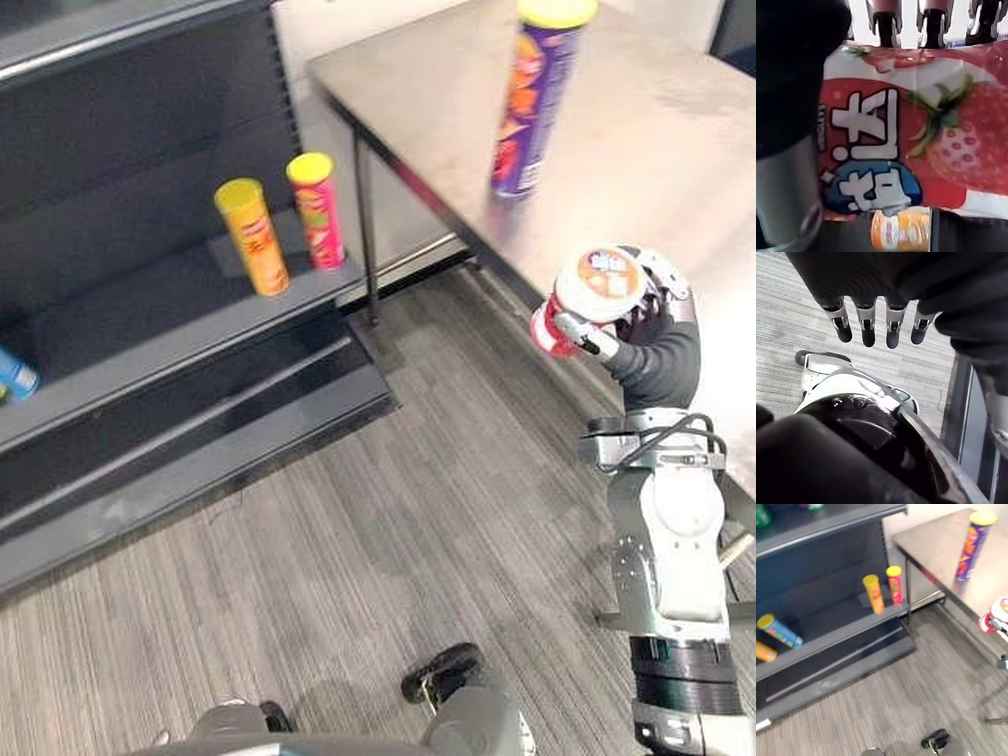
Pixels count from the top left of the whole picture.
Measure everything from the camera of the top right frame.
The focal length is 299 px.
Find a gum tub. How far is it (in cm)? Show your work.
Pixel: (945, 132)
Edges: (942, 49), (942, 208)
Size in the image = 208 - 49 = 159 px
True size ~ 5.5 cm
Distance from the camera = focal length * true size / size in the image = 299 * 5.5 / 159 = 10.3 cm
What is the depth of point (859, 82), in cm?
10.2
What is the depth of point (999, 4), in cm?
13.9
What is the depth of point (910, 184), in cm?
9.9
